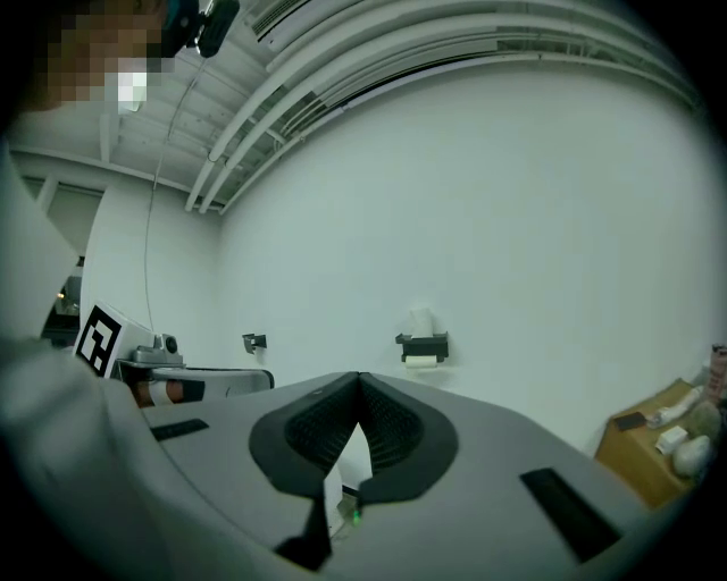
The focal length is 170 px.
Between the surface at (462,322) and the surface at (226,335), which is at greater depth?
The surface at (226,335)
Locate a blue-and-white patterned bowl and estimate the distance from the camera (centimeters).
No blue-and-white patterned bowl visible
